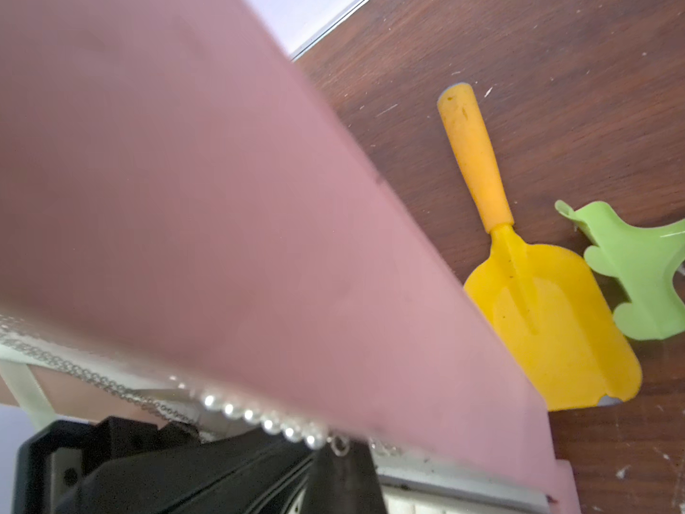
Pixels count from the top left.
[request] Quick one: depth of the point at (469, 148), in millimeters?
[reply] 225 mm
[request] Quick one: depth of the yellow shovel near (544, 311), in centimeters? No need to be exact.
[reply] 19 cm
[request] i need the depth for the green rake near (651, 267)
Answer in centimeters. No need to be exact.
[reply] 17 cm
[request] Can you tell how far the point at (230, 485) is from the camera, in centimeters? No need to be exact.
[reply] 11 cm
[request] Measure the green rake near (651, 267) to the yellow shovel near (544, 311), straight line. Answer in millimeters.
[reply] 51 mm
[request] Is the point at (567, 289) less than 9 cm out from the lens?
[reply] no
